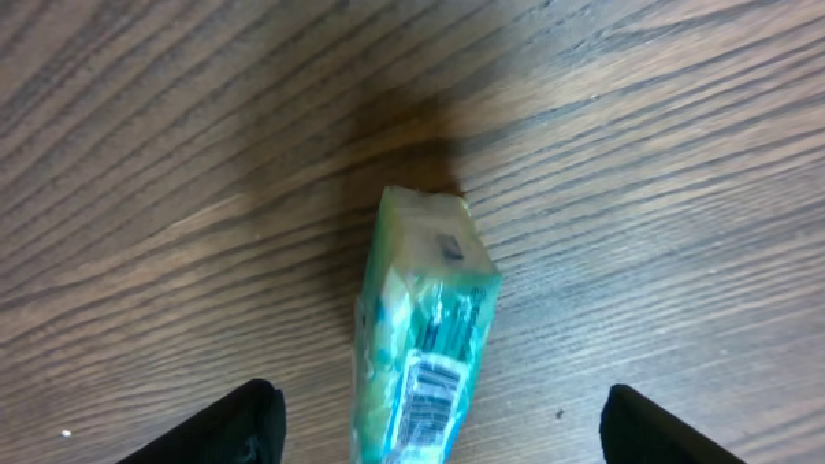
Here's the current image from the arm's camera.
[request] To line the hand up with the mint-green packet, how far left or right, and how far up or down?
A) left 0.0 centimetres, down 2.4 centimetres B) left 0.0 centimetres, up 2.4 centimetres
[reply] B) left 0.0 centimetres, up 2.4 centimetres
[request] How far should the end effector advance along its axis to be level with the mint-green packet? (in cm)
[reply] 1.2 centimetres.
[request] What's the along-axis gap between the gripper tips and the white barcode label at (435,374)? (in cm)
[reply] 1.0 centimetres.
